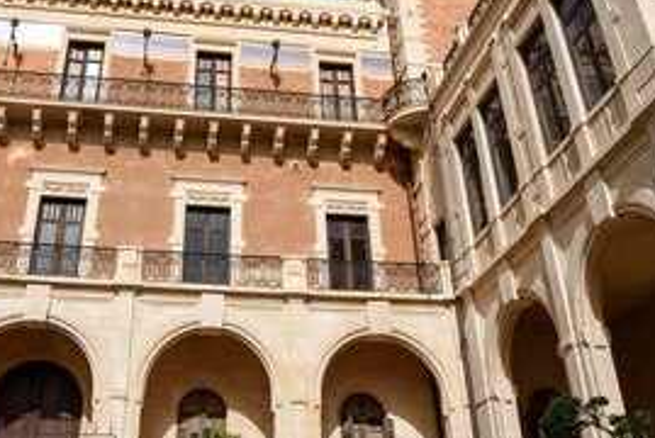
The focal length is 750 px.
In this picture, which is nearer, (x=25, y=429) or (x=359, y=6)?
(x=25, y=429)

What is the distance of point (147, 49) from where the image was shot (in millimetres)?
20049

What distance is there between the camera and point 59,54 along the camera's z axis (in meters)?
19.4

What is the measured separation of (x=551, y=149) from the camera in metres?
14.3

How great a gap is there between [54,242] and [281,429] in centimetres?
665

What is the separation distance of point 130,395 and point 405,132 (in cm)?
956

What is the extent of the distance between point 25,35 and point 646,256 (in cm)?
1587

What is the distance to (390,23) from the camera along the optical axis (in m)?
22.1

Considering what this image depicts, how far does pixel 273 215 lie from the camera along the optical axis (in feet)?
61.7

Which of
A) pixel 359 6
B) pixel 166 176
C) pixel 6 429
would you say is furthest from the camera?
pixel 359 6

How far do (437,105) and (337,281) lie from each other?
201 inches

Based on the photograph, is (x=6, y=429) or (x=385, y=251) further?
(x=385, y=251)

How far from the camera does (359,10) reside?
22015 mm

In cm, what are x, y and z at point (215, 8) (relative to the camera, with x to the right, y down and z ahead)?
(-324, -607, 2096)

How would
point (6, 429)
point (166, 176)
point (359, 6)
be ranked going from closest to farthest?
point (6, 429) → point (166, 176) → point (359, 6)

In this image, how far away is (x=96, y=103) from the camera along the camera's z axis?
59.5 ft

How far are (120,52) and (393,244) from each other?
8919 mm

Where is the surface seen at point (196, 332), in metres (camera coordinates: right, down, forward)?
(-2.79, 2.31, 16.09)

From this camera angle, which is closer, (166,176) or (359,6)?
(166,176)

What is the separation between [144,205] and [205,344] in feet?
11.9

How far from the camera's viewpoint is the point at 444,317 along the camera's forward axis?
57.5 ft

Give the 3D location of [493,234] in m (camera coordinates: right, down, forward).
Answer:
(3.38, 0.26, 16.21)

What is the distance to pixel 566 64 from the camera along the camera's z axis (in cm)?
1350
